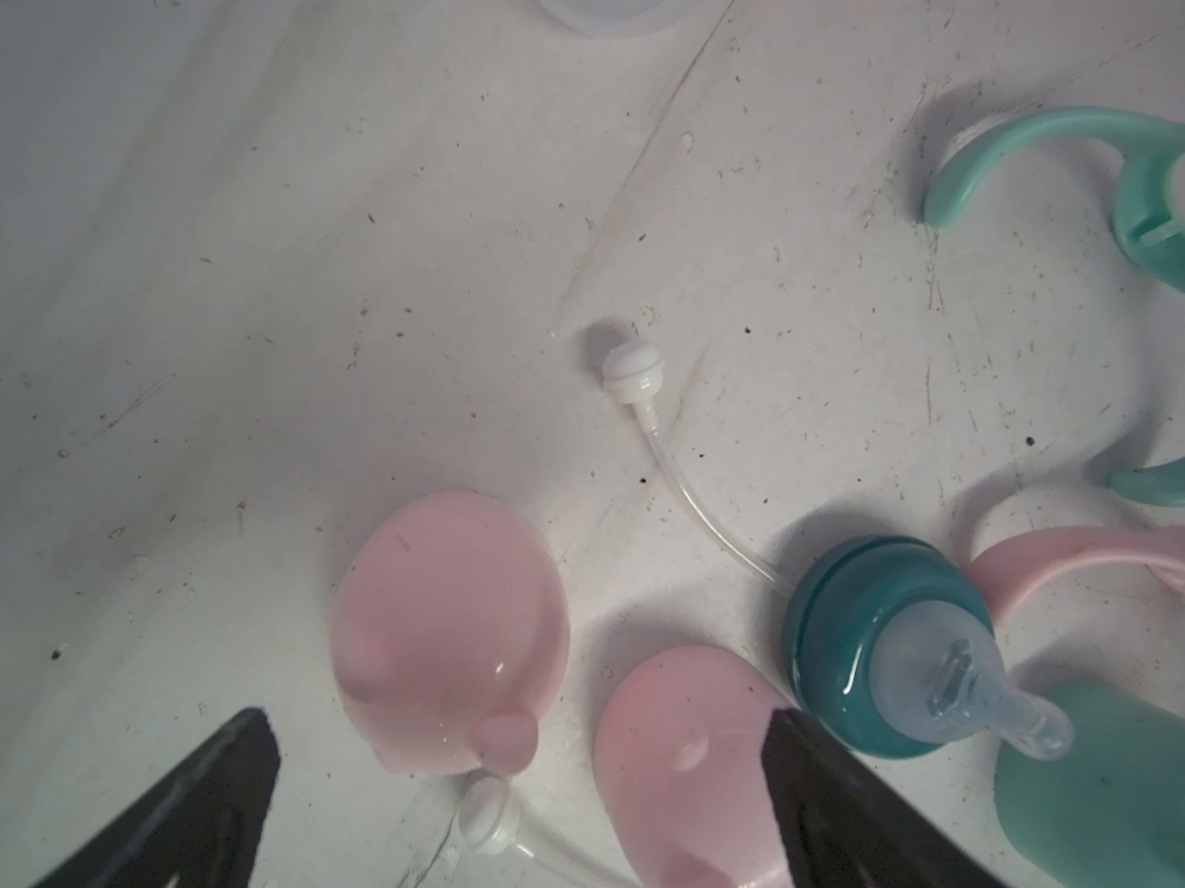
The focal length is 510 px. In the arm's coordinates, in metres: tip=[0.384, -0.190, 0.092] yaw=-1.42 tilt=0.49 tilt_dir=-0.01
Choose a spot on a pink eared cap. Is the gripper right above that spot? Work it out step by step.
Pink eared cap: at (444, 632)
Spot straight below the gripper: (519, 672)
Error right in the picture: about -0.018 m
Error up in the picture: about 0.011 m
Picture right, in the arm's axes = (cos(yaw), sin(yaw)) = (cos(-1.42), sin(-1.42)) = (0.150, -0.989)
Picture up, in the arm's axes = (-sin(yaw), cos(yaw)) = (0.989, 0.150)
Move = error right * picture right + error up * picture up = -0.018 * (0.150, -0.989) + 0.011 * (0.989, 0.150) = (0.008, 0.019) m
Target = tip + move = (0.384, -0.190) + (0.008, 0.019) = (0.392, -0.171) m
Length of the move = sqrt(0.008^2 + 0.019^2) = 0.021 m
Lined up (within 0.02 m)? 0.021 >= 0.02, so no
